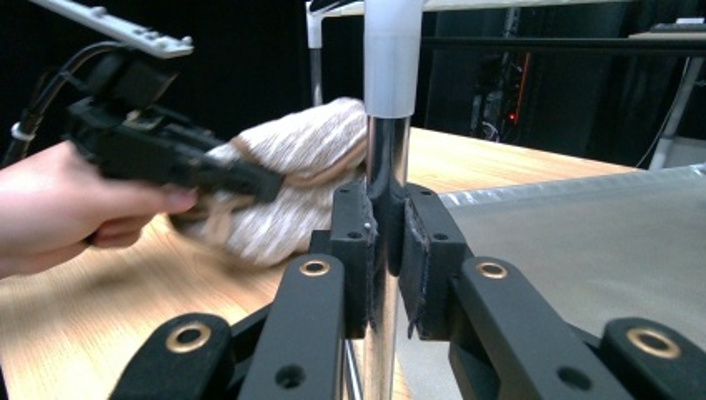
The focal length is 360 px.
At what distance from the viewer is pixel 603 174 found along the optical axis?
45.2cm

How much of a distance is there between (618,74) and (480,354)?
179.1cm

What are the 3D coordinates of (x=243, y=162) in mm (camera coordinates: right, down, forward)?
(-79, -27, 264)

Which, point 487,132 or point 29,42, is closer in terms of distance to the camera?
point 29,42

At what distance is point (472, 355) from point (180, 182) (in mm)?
222

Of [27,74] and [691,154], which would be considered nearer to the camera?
[27,74]

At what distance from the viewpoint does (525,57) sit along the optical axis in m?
1.80

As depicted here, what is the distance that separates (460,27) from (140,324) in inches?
57.45

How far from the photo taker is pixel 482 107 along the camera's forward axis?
1.80 meters

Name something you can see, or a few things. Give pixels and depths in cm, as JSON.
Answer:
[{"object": "cloth", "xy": [308, 142], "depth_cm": 26.4}]

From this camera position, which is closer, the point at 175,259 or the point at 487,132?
the point at 175,259

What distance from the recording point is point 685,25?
1136 mm

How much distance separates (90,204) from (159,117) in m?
0.07

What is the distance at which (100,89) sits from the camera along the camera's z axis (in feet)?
0.73

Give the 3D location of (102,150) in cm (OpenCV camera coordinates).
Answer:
(-15.3, -3.0, 22.1)

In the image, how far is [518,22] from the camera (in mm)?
1769

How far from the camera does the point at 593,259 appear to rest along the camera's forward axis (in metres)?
0.30

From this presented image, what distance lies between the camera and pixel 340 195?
0.344 feet
